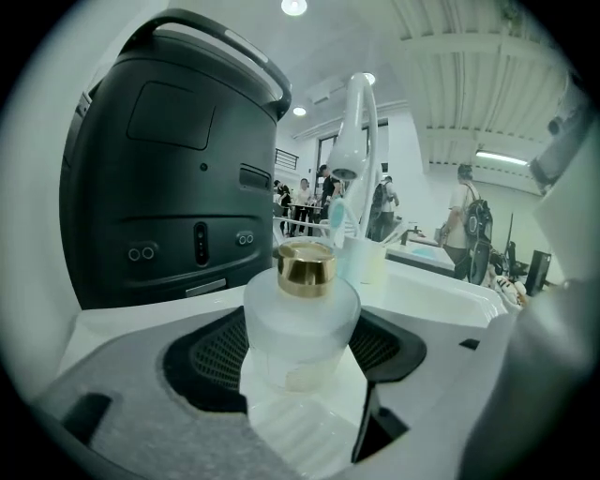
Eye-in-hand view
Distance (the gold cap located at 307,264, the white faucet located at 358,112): 129 mm
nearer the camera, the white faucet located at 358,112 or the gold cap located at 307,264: the gold cap
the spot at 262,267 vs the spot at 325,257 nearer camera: the spot at 325,257
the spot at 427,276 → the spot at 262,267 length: 508 mm
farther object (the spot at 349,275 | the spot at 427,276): the spot at 427,276
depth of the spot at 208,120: 205 mm
